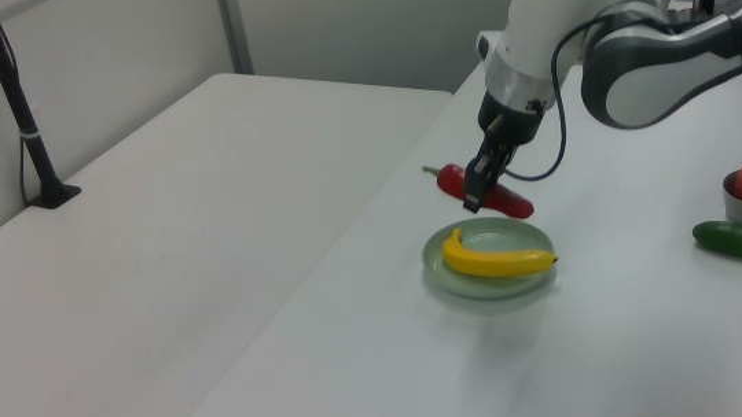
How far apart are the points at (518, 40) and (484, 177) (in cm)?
17.2
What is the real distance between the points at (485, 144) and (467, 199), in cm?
9.5
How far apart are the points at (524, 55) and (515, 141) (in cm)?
11.8
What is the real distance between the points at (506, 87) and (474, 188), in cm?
15.0
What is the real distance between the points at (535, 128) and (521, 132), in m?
0.02
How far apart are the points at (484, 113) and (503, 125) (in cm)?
3.1
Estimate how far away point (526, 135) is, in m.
0.99
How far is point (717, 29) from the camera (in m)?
0.80
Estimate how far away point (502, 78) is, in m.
0.93
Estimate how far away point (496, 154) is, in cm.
100.5
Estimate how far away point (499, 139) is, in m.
0.99
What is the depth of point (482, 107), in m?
0.99
